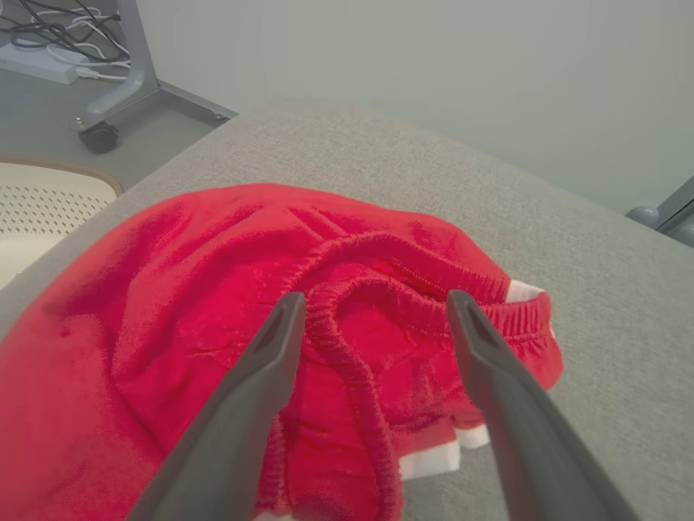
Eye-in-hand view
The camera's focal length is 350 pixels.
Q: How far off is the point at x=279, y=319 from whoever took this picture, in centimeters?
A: approx. 9.0 centimeters
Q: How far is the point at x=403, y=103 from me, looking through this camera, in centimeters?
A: approx. 56.7 centimeters
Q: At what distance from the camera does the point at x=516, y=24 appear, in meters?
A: approx. 0.424 meters
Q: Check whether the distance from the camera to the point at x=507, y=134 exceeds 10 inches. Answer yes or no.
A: yes
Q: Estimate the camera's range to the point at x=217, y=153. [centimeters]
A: approx. 24.7 centimeters
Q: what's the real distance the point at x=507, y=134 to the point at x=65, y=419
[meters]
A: approx. 0.577 meters
